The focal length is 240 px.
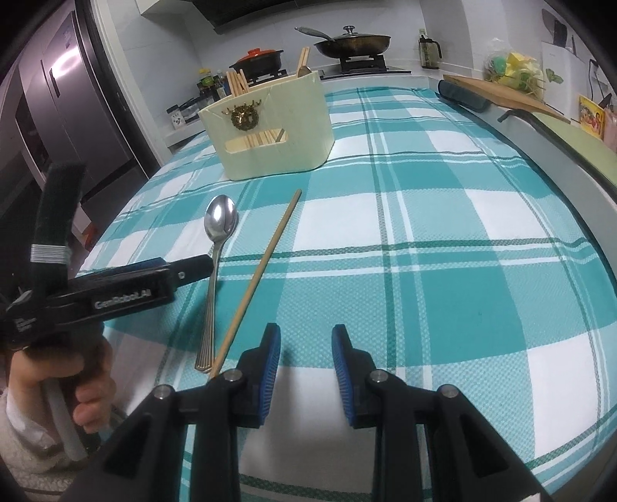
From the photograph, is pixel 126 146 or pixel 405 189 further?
pixel 126 146

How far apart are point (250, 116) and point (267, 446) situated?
31.7 cm

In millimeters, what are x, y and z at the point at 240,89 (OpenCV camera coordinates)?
(-108, -301, 308)

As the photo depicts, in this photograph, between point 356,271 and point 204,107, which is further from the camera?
point 204,107

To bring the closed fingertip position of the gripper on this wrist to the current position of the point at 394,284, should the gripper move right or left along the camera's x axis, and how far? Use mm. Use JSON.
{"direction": "right", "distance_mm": 61}

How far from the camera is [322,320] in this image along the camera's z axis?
0.502ft

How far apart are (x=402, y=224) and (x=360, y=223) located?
0.037m

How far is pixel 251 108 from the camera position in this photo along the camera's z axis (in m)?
0.230

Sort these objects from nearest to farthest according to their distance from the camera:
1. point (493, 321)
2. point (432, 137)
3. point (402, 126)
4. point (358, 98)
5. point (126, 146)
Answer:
1. point (493, 321)
2. point (432, 137)
3. point (402, 126)
4. point (358, 98)
5. point (126, 146)

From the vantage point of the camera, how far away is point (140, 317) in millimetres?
196

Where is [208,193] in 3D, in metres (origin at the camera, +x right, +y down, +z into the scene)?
(-0.148, -0.113, 0.332)

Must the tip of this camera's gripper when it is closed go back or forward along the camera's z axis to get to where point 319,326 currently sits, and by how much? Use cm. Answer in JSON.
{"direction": "forward", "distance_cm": 2.1}

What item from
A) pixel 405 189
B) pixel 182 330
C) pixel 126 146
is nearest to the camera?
pixel 182 330

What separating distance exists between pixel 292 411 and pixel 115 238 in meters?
0.462

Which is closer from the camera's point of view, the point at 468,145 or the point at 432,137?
the point at 468,145

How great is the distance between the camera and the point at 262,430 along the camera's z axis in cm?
11.3

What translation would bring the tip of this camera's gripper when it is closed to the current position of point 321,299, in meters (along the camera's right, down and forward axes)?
(0.010, -0.014, 0.034)

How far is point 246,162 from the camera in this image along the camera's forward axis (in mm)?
299

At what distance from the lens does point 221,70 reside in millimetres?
911

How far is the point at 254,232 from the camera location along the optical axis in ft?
0.766

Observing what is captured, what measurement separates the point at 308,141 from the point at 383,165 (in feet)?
0.317

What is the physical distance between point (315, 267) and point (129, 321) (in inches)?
8.02

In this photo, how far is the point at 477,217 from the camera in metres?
0.171

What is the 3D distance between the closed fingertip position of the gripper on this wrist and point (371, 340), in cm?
4.1

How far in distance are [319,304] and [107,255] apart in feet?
1.348

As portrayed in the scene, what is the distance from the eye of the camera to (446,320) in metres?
0.128

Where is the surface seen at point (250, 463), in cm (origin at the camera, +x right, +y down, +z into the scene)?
(-3.1, 11.3, 9.9)
